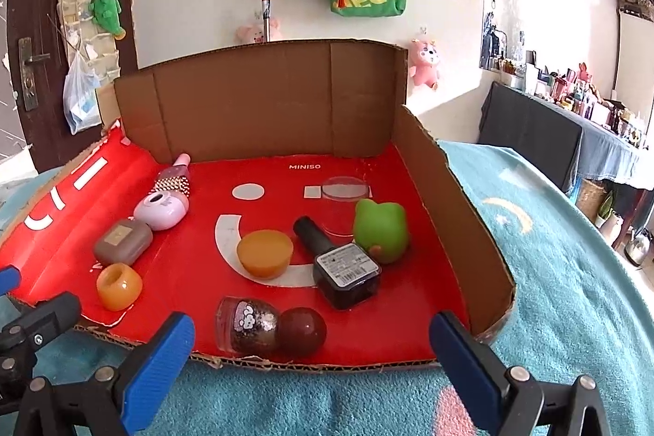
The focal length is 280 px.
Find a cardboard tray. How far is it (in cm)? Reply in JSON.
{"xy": [249, 101], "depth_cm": 29.3}
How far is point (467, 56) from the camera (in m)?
1.083
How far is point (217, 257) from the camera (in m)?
0.205
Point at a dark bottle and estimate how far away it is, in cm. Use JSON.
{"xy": [345, 273], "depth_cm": 16.5}
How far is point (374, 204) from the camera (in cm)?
19.3
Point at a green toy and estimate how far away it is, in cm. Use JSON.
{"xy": [380, 227], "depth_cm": 18.0}
